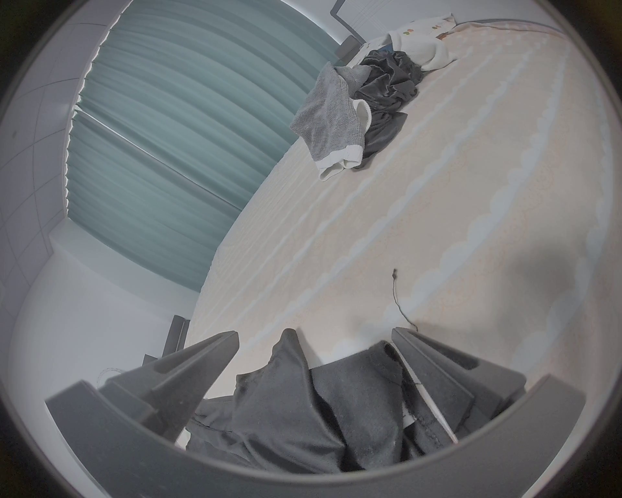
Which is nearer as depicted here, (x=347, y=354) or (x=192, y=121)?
(x=347, y=354)

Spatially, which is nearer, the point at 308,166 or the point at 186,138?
the point at 308,166

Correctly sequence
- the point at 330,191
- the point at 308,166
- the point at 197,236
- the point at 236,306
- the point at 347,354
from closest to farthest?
the point at 347,354 < the point at 330,191 < the point at 236,306 < the point at 308,166 < the point at 197,236

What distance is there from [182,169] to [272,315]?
5.444 feet

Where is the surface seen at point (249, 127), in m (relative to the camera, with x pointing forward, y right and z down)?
(1.135, -0.495, -0.979)

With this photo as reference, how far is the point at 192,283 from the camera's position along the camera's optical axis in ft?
6.71

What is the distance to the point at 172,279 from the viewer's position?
192.5cm

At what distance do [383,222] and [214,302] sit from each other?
64.8cm

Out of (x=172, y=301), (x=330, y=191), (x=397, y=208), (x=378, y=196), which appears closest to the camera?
(x=397, y=208)

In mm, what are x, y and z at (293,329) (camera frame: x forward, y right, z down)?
(184, -19, 95)

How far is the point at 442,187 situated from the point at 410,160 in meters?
0.06

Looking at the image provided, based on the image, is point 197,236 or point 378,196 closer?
point 378,196

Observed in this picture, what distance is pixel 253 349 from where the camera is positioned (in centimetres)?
22.9

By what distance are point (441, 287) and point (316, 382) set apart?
128 millimetres

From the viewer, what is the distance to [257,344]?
228 millimetres

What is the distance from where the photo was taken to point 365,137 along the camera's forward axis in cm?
21.5

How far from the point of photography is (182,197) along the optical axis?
52.66 inches

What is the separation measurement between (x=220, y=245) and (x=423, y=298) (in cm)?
148.4

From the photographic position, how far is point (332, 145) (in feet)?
0.86

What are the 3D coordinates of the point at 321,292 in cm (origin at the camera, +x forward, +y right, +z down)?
(18.2, 1.2, 4.8)

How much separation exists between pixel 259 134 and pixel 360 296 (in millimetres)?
1507

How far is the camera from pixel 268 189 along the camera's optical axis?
0.76 metres

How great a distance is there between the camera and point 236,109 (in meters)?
1.02
